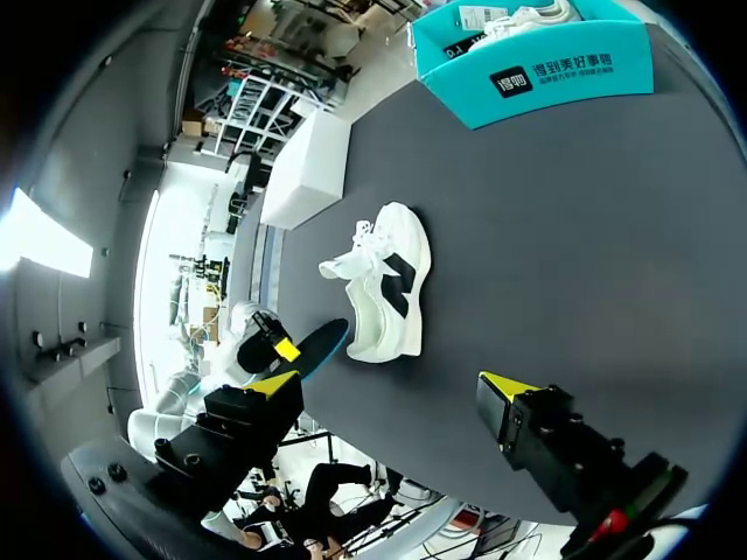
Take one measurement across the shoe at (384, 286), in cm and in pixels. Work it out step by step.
Real size ≈ 24.7 cm
Edge pixels: (362, 221), (407, 354)
Size in the image = sqrt((407 - 362)^2 + (354 - 221)^2) = 140 px
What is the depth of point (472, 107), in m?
0.316
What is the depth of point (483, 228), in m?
0.357
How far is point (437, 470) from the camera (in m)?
0.358
